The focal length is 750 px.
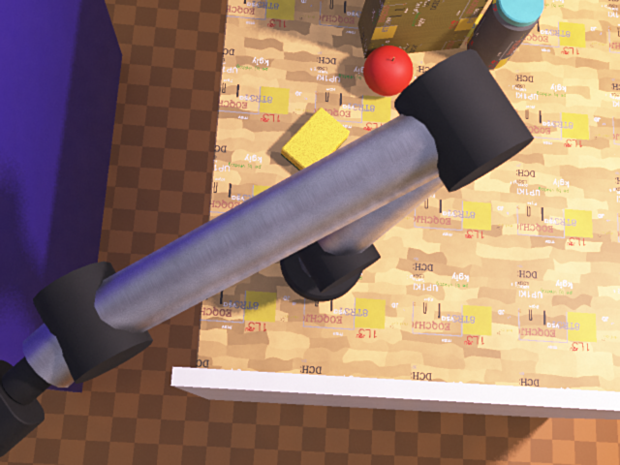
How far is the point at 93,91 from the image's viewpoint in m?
1.724

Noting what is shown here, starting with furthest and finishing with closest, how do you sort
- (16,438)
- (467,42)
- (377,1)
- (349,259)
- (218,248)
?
(467,42) > (377,1) > (349,259) > (16,438) > (218,248)

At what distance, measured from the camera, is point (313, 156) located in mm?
1126

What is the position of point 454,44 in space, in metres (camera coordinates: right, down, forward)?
(0.231, -0.301, 1.203)

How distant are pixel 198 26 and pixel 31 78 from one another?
0.904 metres

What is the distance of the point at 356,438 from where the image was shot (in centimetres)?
187.2

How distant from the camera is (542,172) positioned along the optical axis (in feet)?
3.887

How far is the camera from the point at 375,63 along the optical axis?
1131 millimetres

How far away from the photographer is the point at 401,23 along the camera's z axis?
3.625 feet

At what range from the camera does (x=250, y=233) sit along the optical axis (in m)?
0.746

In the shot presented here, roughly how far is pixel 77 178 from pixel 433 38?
850mm

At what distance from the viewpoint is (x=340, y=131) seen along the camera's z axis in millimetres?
1139

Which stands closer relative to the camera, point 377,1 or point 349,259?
point 349,259

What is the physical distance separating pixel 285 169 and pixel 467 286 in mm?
327

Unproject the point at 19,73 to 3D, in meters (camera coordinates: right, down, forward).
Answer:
(-0.458, -0.252, 1.190)

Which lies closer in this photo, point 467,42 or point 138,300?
point 138,300

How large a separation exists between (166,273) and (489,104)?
0.359m

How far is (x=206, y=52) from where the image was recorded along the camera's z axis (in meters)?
2.071

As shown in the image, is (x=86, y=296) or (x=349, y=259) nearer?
(x=86, y=296)

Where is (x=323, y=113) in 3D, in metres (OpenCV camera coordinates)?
(0.020, -0.180, 1.143)

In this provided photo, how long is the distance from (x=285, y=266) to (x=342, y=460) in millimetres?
940

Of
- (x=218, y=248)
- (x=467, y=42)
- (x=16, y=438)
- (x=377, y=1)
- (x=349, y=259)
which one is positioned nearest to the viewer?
(x=218, y=248)

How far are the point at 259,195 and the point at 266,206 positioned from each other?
0.023 meters
